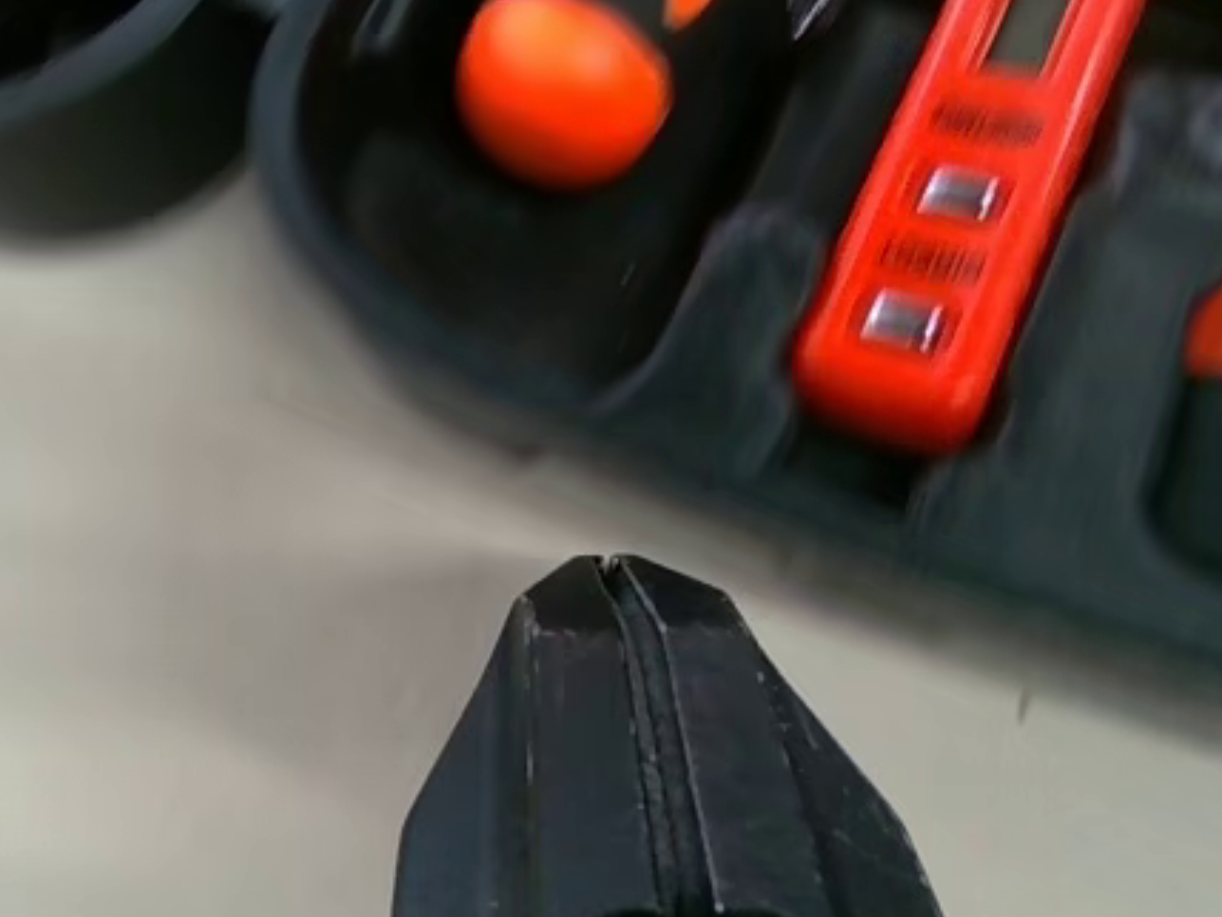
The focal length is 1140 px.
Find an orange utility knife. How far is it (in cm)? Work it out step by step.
Location: (907, 337)
Endpoints: (906, 99), (1081, 167)
Apparent size = √((1081 − 906)² + (167 − 99)²) = 188 px
Real size ≈ 1.7 cm
Depth = focal length × real size ÷ apparent size = 1140 × 1.7 ÷ 188 = 10.3 cm
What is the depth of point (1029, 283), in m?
0.099
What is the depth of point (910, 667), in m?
0.106
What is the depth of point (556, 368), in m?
0.104
